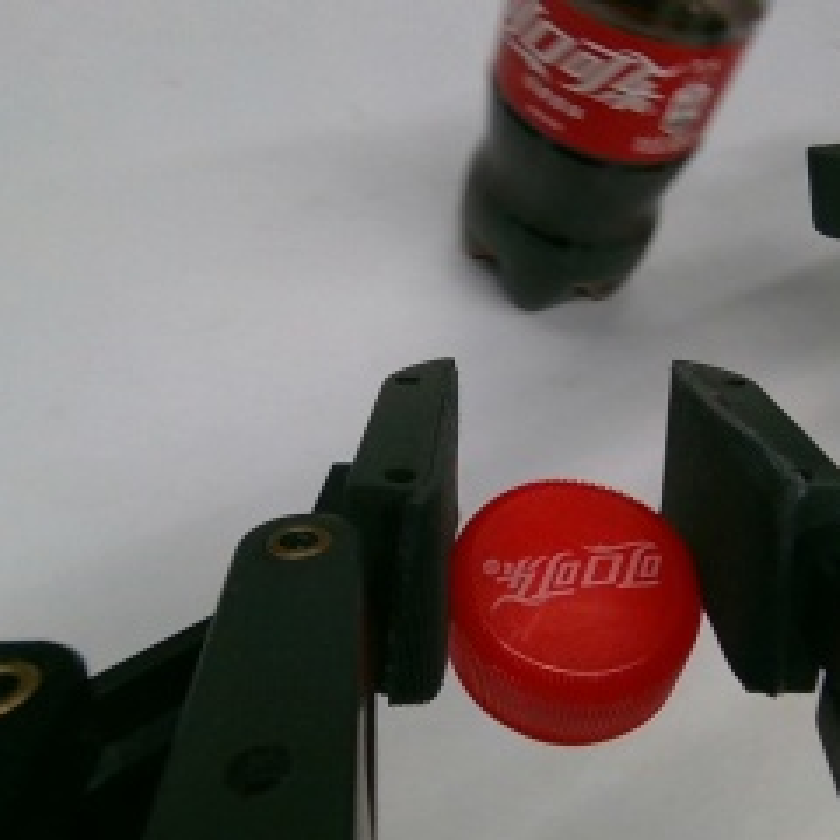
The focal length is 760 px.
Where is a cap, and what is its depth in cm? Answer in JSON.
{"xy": [575, 610], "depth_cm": 8.8}
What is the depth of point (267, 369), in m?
0.214
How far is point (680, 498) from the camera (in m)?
0.104
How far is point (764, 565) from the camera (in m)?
0.082
